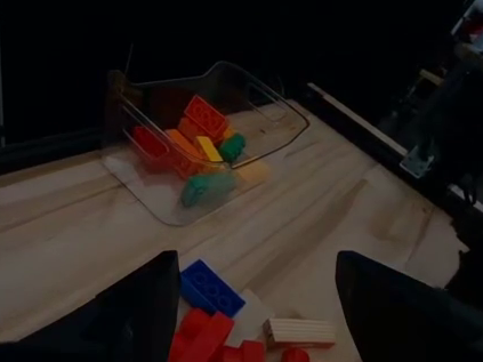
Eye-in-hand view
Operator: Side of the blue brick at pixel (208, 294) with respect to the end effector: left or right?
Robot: Pretty sure it's left.
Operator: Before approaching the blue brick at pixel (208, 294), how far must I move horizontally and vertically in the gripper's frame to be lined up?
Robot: You'd move 2.9cm to the left and 14.4cm down.
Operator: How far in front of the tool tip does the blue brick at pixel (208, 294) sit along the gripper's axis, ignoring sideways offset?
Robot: 20.7cm from the fingertips.
